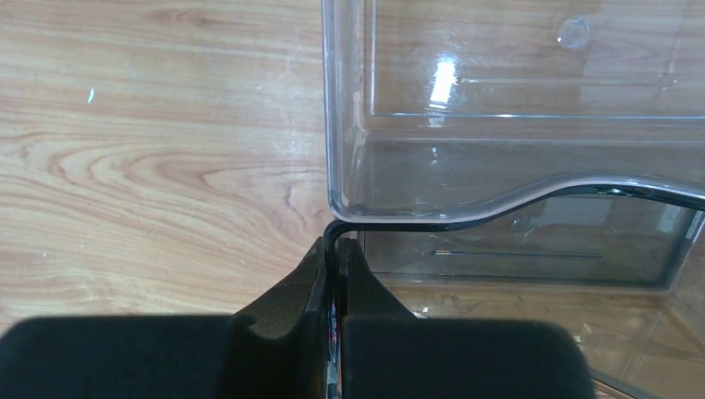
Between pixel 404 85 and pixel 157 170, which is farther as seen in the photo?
pixel 157 170

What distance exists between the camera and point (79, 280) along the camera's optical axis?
22.4 cm

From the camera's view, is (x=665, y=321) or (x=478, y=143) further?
(x=665, y=321)

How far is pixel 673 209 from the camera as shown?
17.0 centimetres

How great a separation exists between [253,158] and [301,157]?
0.022m

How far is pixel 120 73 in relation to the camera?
0.165 meters

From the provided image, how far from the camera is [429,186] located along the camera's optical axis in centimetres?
17.8

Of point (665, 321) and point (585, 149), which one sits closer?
point (585, 149)

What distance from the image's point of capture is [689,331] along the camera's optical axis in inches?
7.81

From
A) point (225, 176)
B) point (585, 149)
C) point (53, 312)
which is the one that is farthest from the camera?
point (53, 312)

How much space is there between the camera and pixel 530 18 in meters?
0.140

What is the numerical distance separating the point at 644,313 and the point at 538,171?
0.330 ft

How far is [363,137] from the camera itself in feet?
0.558

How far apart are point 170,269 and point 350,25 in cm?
15.5

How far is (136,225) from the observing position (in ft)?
0.661

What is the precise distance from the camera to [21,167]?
19.2 centimetres

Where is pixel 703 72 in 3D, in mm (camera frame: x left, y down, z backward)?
(-128, -46, -143)

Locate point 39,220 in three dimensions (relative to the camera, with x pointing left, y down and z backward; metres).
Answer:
(0.163, 0.011, -0.206)

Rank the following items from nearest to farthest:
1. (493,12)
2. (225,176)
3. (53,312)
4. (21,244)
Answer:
(493,12)
(225,176)
(21,244)
(53,312)

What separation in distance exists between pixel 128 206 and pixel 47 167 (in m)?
0.041

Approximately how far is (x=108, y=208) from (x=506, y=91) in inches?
7.59

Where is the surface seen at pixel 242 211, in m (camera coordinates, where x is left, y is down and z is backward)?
(0.053, 0.006, -0.191)

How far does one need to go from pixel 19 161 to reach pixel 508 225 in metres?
0.233
